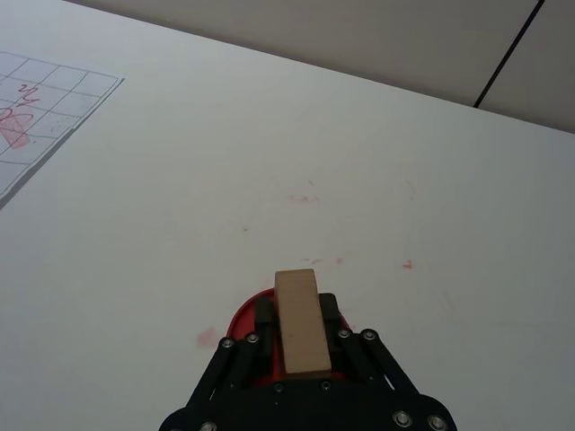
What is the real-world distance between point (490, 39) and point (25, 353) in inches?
16.37

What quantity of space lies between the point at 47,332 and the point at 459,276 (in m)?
0.239

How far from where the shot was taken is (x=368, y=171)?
278 millimetres

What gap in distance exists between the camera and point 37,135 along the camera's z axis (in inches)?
9.93

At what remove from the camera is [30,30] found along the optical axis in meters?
0.325

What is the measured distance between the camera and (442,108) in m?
0.345

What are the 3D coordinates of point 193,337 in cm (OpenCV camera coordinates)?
(-4.9, 6.3, 18.1)

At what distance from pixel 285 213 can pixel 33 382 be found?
0.525ft

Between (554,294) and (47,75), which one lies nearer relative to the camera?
(554,294)

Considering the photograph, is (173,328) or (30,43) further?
(30,43)

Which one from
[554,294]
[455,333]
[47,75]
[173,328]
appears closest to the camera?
[173,328]

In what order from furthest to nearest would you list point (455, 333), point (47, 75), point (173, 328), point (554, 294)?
1. point (47, 75)
2. point (554, 294)
3. point (455, 333)
4. point (173, 328)

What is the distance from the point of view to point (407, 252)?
23.7 centimetres

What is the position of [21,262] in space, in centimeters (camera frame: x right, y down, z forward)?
(-14.7, 2.6, 19.2)

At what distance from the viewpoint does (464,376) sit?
0.622 feet

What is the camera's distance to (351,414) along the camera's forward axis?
0.322ft

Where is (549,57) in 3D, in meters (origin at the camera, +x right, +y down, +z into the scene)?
(0.240, -0.146, 0.322)

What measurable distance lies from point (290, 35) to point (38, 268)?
1.002 feet

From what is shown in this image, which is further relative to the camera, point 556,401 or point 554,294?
point 554,294

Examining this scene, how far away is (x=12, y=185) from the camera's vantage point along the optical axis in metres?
0.223

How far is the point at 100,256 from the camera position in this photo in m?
0.201

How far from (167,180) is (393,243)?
0.526 feet

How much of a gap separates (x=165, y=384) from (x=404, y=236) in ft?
0.565
